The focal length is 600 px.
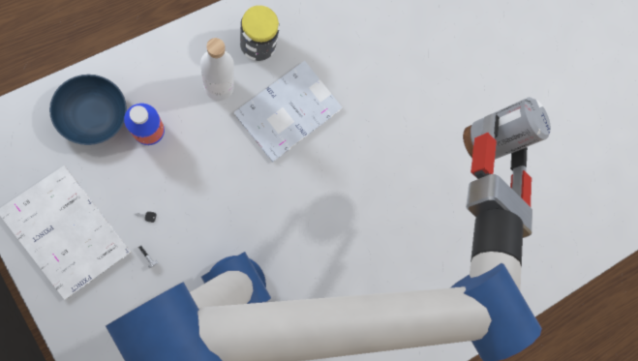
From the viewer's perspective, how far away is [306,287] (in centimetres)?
121.1

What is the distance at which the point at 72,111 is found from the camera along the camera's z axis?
1191mm

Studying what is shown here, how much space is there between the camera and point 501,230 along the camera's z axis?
0.809 metres

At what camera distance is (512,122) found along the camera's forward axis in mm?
921

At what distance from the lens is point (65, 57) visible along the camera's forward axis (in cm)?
190.3

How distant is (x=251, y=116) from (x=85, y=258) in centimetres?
41.6

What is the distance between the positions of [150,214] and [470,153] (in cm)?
62.2

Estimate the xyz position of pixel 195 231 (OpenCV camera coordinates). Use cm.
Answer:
(-24.3, 10.1, 119.7)

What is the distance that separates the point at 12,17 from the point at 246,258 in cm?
133.3

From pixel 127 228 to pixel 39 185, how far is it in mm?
179

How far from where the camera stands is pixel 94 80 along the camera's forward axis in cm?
118.5

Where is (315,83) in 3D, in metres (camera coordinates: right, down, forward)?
(-0.008, -0.202, 1.260)

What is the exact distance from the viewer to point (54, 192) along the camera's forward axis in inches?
45.68

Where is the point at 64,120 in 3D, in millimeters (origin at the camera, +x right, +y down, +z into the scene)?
(-487, -115, 1178)

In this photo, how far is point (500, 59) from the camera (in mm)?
1341

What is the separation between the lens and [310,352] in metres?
0.655

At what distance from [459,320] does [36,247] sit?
0.814m
